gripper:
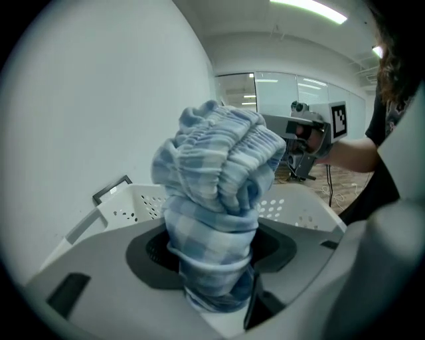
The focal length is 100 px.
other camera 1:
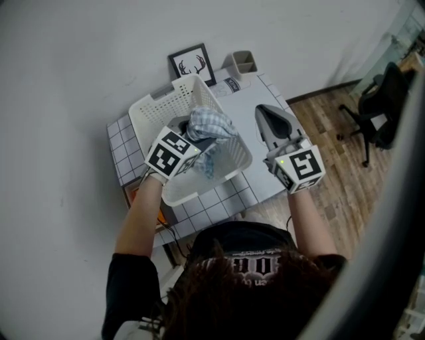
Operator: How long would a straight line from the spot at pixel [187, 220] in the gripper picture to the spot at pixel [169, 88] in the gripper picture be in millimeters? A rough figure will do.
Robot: 796
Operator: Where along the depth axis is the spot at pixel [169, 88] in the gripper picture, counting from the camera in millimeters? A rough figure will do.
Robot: 539
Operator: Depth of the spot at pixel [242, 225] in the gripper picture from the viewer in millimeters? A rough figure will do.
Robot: 56
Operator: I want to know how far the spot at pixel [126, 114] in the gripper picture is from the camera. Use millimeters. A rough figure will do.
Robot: 303
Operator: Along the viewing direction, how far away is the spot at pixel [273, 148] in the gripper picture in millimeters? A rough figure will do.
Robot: 63
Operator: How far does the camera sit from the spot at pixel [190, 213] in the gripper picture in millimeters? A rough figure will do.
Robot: 62
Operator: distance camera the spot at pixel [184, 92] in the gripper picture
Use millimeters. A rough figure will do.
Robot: 731
